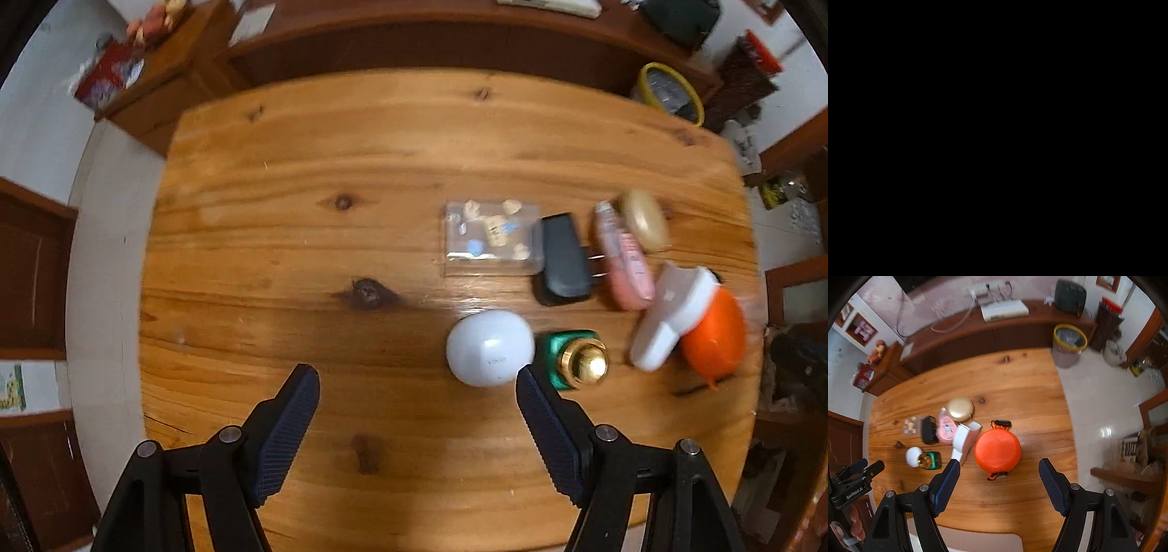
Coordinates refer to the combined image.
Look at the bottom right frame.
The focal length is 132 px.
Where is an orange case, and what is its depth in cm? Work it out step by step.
Pixel: (998, 449)
Endpoints: (988, 430), (1007, 474)
Size in the image = sqrt((1007 - 988)**2 + (474 - 430)**2) = 48 px
True size ~ 7.5 cm
Depth = focal length * true size / size in the image = 132 * 7.5 / 48 = 20.6 cm
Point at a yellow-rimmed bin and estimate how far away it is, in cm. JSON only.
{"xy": [1069, 343], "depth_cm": 69.0}
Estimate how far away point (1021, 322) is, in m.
0.669
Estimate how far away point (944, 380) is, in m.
0.287
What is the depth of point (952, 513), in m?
0.224
